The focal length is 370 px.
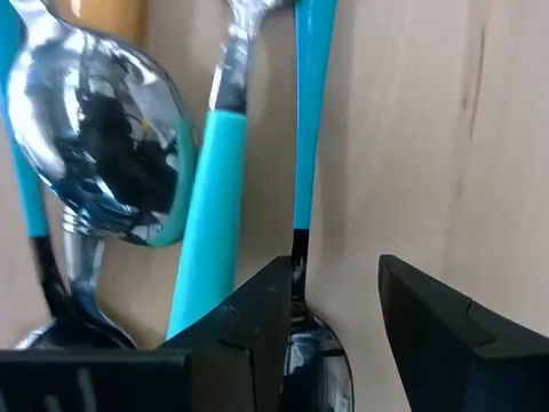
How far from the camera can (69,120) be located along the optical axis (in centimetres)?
9.2

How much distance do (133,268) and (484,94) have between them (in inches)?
4.97

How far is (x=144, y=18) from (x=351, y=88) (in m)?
0.061

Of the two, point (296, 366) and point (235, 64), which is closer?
point (235, 64)

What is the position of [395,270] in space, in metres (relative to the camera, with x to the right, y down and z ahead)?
(0.030, 0.016, 0.091)

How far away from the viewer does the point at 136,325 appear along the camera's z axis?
4.83 inches

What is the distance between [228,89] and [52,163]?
4.7 cm

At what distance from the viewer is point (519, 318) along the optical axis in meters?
0.141

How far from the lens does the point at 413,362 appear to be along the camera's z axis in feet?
0.259

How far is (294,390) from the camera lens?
12.4 centimetres

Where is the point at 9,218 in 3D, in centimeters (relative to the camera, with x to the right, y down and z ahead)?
(-7.5, 0.3, 11.2)

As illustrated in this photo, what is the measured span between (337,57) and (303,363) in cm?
9.8

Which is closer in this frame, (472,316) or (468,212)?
(472,316)

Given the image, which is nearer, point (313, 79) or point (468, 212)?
point (313, 79)

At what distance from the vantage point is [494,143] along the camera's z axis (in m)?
0.122

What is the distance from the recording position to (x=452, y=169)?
122mm

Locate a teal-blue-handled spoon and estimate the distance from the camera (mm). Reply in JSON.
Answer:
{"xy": [304, 126], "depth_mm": 108}

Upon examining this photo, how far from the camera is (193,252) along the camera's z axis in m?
0.105
